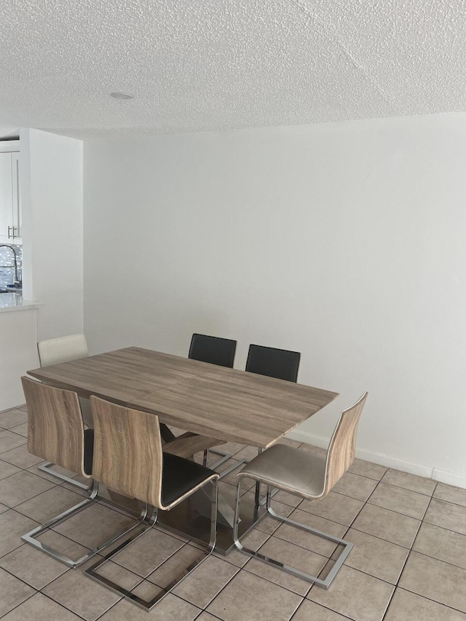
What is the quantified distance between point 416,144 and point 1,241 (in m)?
4.11

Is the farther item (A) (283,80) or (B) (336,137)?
(B) (336,137)

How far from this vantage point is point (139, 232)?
4832mm

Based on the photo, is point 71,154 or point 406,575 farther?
point 71,154

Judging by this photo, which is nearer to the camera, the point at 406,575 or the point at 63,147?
the point at 406,575

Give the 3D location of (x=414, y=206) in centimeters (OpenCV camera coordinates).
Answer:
(126, -72, 351)

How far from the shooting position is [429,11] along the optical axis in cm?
184

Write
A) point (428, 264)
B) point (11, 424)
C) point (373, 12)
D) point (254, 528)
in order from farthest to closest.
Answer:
point (11, 424) → point (428, 264) → point (254, 528) → point (373, 12)

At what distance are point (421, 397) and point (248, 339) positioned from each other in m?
1.45

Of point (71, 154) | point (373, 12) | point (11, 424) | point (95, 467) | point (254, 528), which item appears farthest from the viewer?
point (71, 154)

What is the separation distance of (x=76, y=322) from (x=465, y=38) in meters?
4.27

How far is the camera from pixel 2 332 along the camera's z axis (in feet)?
14.3

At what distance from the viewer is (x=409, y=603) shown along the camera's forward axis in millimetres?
2320

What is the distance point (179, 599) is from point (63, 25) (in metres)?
2.56

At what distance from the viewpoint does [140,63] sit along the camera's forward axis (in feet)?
8.37

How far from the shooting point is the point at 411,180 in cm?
350

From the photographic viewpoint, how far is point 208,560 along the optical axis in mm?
2564

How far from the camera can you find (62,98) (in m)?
3.35

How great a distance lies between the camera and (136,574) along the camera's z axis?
2428 millimetres

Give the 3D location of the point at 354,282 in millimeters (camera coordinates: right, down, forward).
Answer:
(907, -212, 3769)

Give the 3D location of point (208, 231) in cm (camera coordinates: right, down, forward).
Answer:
(-22, -70, 442)

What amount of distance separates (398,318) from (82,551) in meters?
2.53

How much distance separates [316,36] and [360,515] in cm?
263
